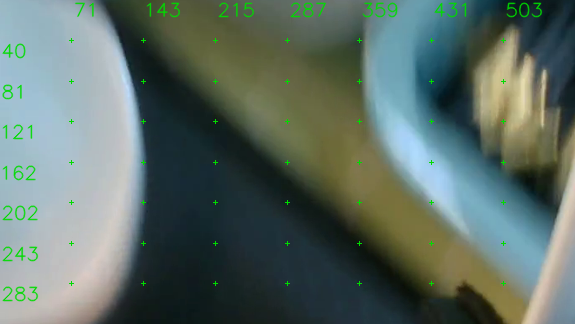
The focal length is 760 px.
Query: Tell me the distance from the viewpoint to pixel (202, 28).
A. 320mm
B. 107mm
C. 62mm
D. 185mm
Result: A
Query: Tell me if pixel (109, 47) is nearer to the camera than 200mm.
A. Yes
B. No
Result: B
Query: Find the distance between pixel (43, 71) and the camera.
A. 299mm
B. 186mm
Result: A
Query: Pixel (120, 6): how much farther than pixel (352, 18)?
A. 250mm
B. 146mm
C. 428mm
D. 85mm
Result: D
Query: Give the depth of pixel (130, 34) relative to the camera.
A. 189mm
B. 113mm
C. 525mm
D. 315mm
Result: D
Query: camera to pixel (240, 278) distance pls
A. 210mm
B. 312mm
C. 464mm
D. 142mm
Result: B
